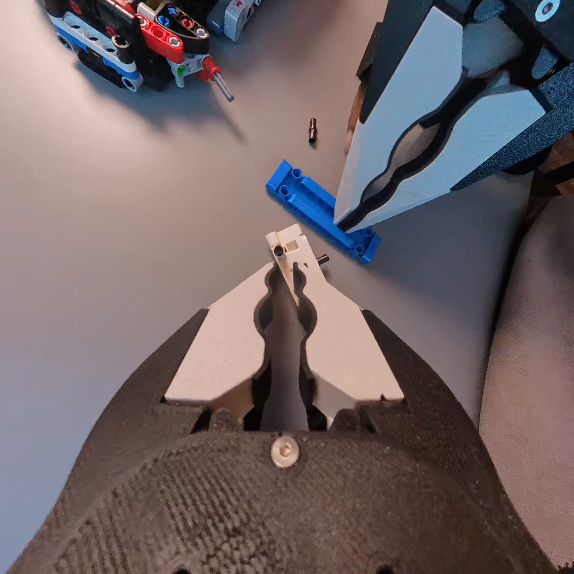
**Question:** From where this photo was taken, how far away is the point at (261, 312)? Answer in mm. A rough figure will do.
**Answer:** 97 millimetres

**Question:** Which is farther out, the white lego panel at (290, 245) or the point at (332, 377)?
**Answer:** the white lego panel at (290, 245)

**Question:** what is distance between the white lego panel at (290, 245) and the blue panel at (305, 198)
Answer in mm. A rough figure will do.
**Answer:** 36 millimetres

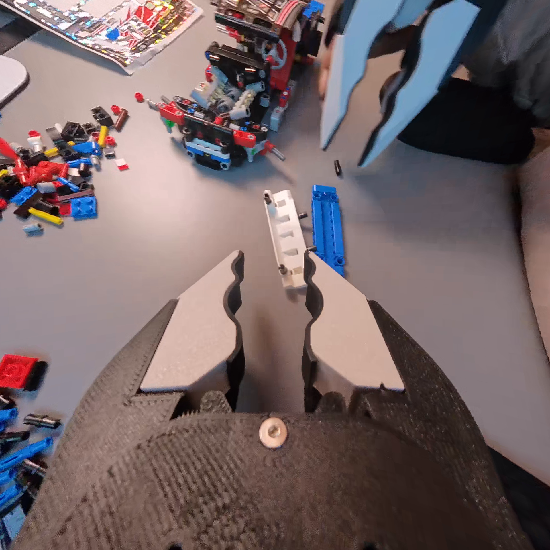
**Question:** From where this photo was taken, how far away is the half-built model at (229, 119)? Answer in mm. A rough figure will do.
**Answer:** 202 millimetres

**Question:** Which is farther out, the white panel at (287, 238) or the printed sheet at (119, 27)?
**Answer:** the printed sheet

**Question:** what is distance between the point at (218, 17) and the printed sheet at (119, 27)
Answer in mm. A rough figure will do.
**Answer:** 156 millimetres

